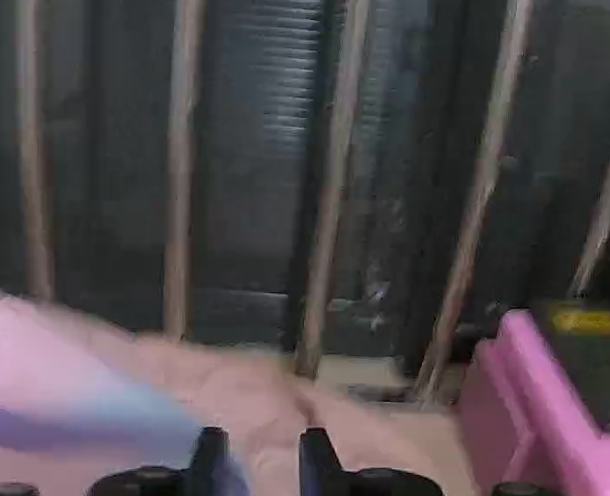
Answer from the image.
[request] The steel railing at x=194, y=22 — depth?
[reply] ~51.6 centimeters
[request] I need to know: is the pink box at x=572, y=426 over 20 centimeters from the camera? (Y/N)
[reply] Y
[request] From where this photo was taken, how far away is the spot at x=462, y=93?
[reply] ~59.5 centimeters
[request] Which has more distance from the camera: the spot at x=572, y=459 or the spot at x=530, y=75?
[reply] The spot at x=530, y=75
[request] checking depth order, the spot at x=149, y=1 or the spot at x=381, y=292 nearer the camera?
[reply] The spot at x=149, y=1
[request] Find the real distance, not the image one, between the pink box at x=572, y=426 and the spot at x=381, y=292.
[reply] ~28.0 centimeters
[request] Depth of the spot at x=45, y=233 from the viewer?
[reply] ~58.9 centimeters
